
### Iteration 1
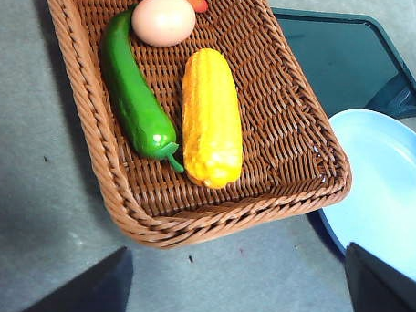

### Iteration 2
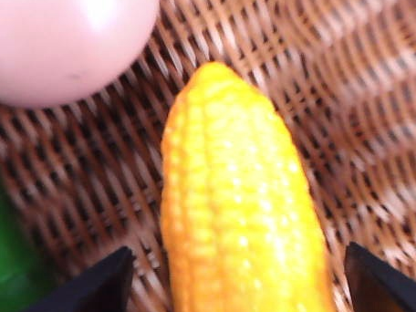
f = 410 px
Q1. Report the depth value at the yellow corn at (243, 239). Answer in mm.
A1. 104 millimeters

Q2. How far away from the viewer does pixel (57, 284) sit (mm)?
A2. 124 millimeters

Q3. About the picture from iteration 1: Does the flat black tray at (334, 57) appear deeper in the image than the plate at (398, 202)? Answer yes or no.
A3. Yes

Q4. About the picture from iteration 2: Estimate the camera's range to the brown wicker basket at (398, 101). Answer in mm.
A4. 128 millimeters

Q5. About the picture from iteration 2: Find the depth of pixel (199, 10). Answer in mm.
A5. 151 millimeters

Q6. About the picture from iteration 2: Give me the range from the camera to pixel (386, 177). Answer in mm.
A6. 142 millimeters

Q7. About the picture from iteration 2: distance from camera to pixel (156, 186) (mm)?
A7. 148 millimeters

